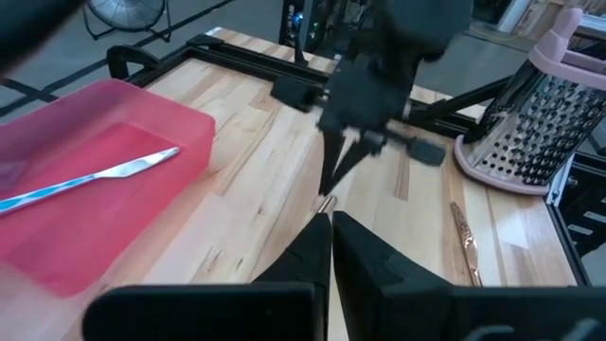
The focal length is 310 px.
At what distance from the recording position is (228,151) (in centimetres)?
47.2

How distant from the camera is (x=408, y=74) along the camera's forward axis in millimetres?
288

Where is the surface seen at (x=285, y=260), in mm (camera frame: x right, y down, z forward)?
(-4, 19, 69)

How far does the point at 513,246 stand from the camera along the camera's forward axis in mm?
430

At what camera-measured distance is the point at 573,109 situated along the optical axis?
411mm

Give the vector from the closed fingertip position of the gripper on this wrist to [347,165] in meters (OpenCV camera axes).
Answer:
(0.034, -0.028, 0.212)

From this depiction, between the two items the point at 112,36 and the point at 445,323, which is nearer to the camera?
the point at 445,323

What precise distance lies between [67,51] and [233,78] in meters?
2.399

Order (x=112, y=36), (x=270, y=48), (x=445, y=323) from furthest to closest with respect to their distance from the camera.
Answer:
(x=112, y=36) > (x=270, y=48) > (x=445, y=323)

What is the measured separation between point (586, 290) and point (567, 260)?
1.735 feet

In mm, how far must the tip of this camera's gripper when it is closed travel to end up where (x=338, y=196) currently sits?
335

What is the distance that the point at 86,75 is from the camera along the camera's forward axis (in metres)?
2.087

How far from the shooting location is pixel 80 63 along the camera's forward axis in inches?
85.19

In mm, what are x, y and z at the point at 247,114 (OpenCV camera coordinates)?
(-103, -107, 551)

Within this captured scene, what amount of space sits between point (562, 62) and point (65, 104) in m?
0.649

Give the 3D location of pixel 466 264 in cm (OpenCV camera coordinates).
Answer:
(20.8, 11.7, 39.3)

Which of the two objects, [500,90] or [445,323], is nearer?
[445,323]

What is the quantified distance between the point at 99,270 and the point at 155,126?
0.228 meters

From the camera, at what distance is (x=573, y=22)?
376mm

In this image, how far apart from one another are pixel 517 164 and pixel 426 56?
33.3 centimetres

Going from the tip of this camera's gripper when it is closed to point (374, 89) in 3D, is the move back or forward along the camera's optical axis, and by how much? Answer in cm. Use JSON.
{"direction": "forward", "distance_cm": 15.1}

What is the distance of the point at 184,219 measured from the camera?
37.2 cm

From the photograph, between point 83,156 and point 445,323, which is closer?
point 445,323

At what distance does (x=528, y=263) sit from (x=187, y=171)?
472 mm

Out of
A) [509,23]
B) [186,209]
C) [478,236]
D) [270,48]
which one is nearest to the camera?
[186,209]

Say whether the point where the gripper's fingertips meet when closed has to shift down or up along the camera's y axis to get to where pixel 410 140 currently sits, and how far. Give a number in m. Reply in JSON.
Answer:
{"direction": "up", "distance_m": 0.051}

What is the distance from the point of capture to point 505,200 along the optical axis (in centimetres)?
49.8
